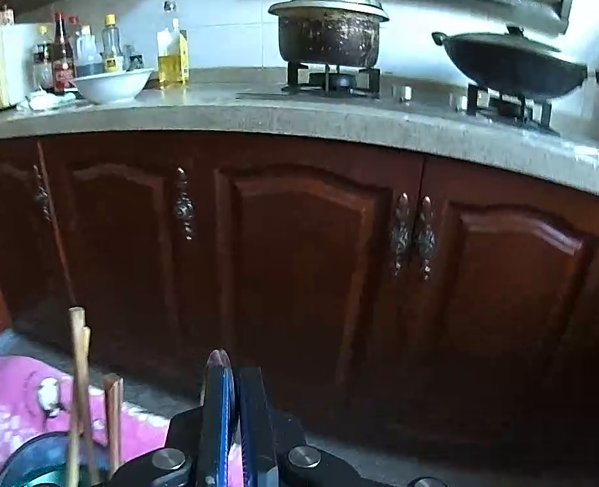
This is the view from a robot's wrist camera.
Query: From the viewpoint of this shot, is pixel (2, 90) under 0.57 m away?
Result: No.
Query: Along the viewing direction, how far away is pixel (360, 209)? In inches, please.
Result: 25.9 in.
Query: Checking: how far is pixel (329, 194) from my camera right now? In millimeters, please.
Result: 659 mm.
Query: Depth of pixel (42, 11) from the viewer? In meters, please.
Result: 1.146 m.
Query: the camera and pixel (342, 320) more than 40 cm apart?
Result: Yes.
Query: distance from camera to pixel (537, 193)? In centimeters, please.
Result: 56.1 cm.
